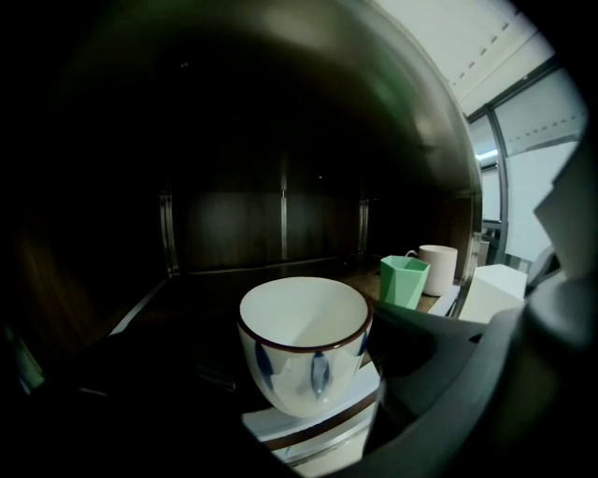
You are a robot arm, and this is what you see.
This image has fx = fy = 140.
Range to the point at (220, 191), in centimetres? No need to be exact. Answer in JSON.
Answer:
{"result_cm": 37}
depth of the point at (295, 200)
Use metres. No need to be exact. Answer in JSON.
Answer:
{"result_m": 0.47}
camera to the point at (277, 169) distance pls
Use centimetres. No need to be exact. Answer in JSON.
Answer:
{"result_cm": 40}
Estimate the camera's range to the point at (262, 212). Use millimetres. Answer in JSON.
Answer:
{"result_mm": 432}
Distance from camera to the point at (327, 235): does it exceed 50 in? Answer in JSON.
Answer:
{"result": false}
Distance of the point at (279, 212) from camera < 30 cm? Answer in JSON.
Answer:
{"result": false}
